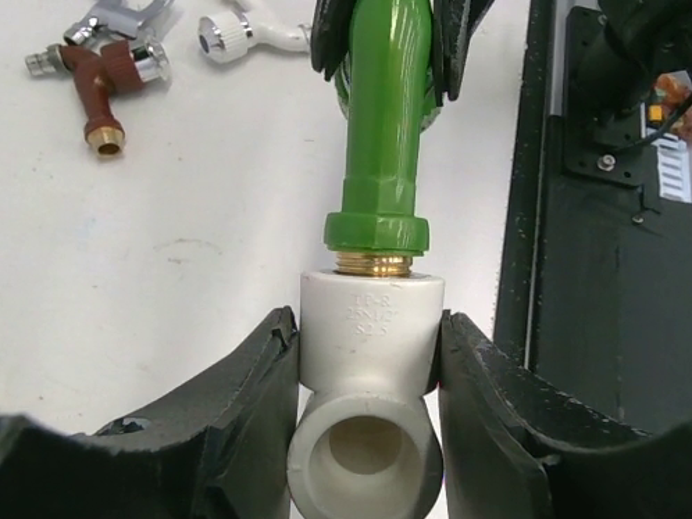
**Of the two, the point at column 200, row 440 and the point at column 275, row 178, which one is farther back?**
point at column 275, row 178

**Of the two, the point at column 480, row 461 and the point at column 221, row 90, which one is farther back?**
point at column 221, row 90

**Of the two, the point at column 520, row 482 and the point at column 637, row 462, which one is farther back?**
point at column 520, row 482

**Let me know the depth of the point at column 281, row 275. I need it in cm.**
40

**How much distance lies between the point at column 221, row 90 and the point at column 480, row 461, point to point (cm)?**
43

**Based on this photo, what's the distance between the point at column 281, row 275 and the point at column 200, row 440 (cm)?**
33

